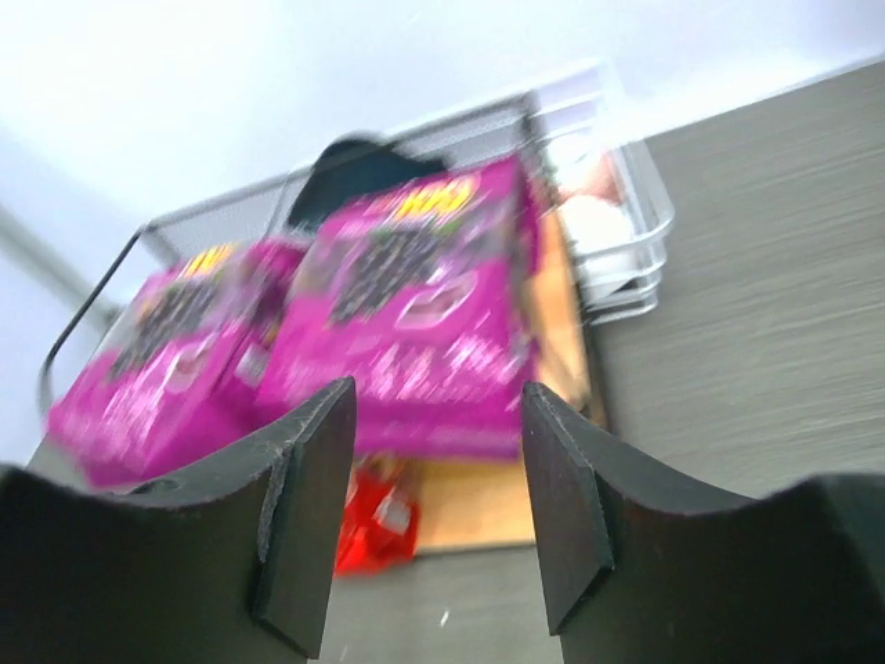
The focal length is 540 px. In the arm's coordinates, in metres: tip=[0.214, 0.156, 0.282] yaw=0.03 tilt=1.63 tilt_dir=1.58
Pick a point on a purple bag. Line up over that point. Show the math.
Purple bag: pixel (404, 307)
Spot straight below the gripper: (614, 643)
Error right in the image ~ -0.040 m
Error up in the image ~ 0.100 m
Image right, in the arm's axes = (cos(yaw), sin(yaw)) = (cos(0.03), sin(0.03)) = (1.000, 0.030)
Image up, in the arm's axes = (-sin(yaw), cos(yaw)) = (-0.030, 1.000)
Move = error right * image right + error up * image up = -0.040 * (1.000, 0.030) + 0.100 * (-0.030, 1.000) = (-0.043, 0.099) m
Goal = tip + move = (0.214, 0.156) + (-0.043, 0.099) = (0.171, 0.255) m
Distance to move = sqrt((-0.043)**2 + 0.099**2) = 0.108 m
Lined up already (within 0.02 m)? 0.108 >= 0.02, so no
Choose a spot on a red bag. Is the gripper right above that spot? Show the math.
Red bag: pixel (379, 529)
Spot straight below the gripper: (614, 643)
Error right in the image ~ -0.136 m
Error up in the image ~ 0.070 m
Image right, in the arm's axes = (cos(yaw), sin(yaw)) = (cos(0.03), sin(0.03)) = (1.000, 0.030)
Image up, in the arm's axes = (-sin(yaw), cos(yaw)) = (-0.030, 1.000)
Move = error right * image right + error up * image up = -0.136 * (1.000, 0.030) + 0.070 * (-0.030, 1.000) = (-0.138, 0.066) m
Goal = tip + move = (0.214, 0.156) + (-0.138, 0.066) = (0.076, 0.222) m
Distance to move = sqrt((-0.138)**2 + 0.066**2) = 0.153 m
Lined up (within 0.02 m)? 0.153 >= 0.02, so no
